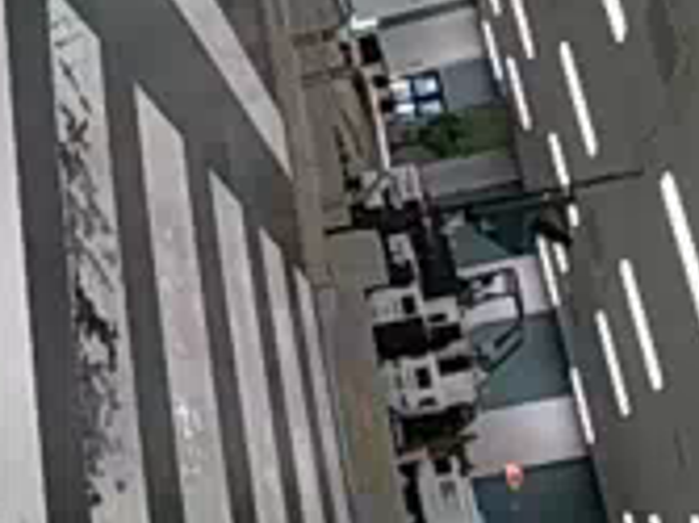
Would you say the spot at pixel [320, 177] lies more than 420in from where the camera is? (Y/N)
N
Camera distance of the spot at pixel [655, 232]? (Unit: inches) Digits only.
291.8
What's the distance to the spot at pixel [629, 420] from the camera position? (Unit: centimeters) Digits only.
1041.5
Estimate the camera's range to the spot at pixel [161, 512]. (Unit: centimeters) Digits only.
287.3
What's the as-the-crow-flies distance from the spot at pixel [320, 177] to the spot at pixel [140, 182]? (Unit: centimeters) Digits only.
472.5
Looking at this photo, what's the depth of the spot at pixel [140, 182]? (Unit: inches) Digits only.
131.5
